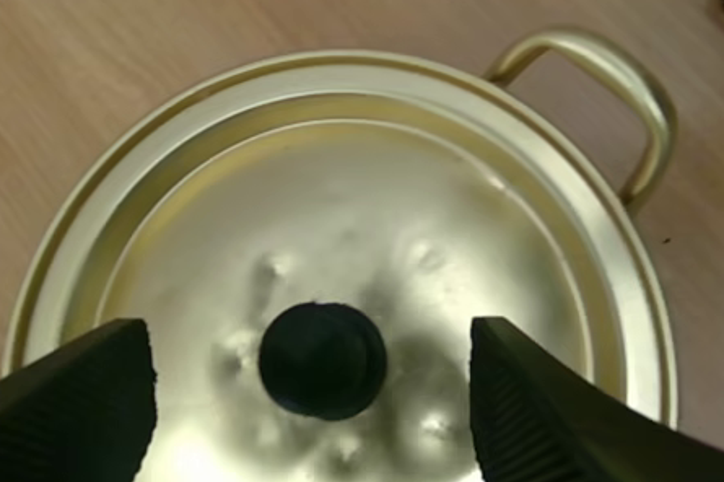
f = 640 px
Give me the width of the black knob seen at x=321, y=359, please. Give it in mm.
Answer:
31 millimetres
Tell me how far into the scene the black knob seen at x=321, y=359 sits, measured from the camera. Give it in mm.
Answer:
139 millimetres
